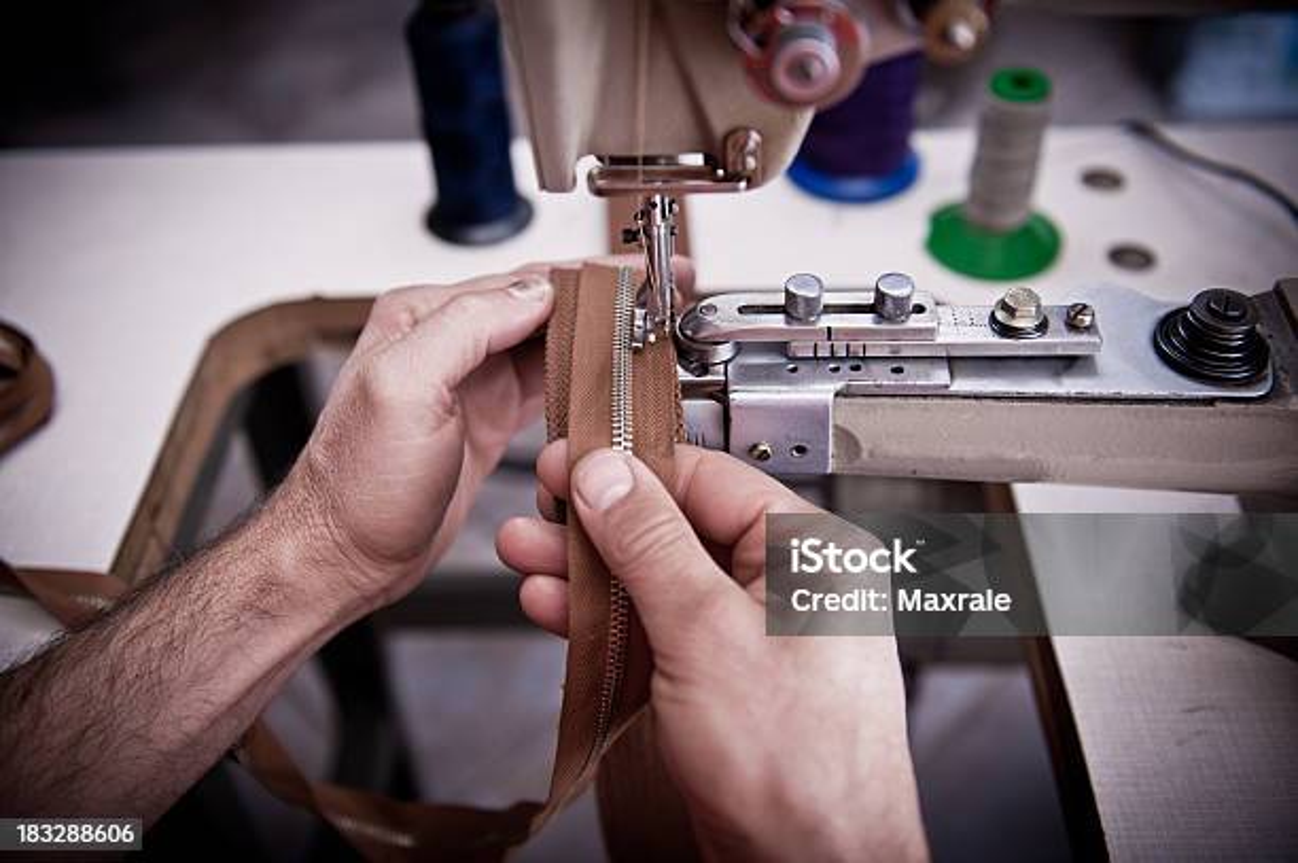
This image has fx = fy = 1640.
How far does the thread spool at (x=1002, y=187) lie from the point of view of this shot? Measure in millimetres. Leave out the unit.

766

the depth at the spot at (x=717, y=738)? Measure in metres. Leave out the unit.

0.530

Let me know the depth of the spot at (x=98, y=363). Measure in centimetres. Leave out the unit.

75.4

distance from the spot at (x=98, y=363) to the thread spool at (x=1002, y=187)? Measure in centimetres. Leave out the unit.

42.7

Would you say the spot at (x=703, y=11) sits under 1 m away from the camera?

Yep

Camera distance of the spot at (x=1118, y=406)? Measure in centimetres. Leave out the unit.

57.6

